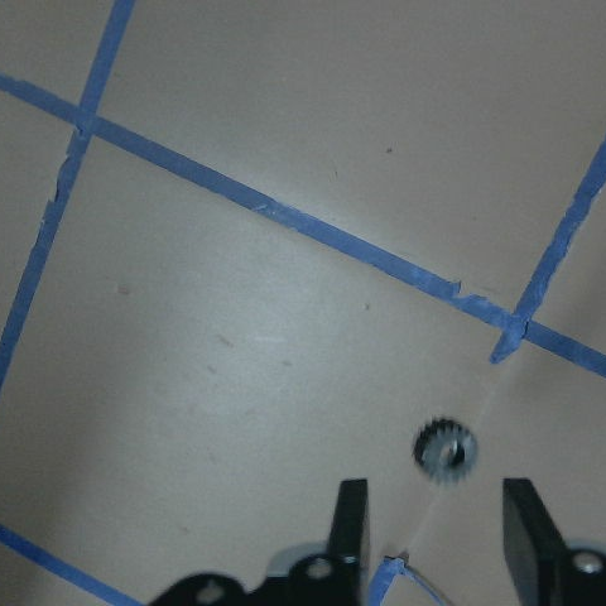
How far is the small black toothed gear from the end effector fingertips, in cm? Tell me briefly.
Answer: 14.0 cm, roughly.
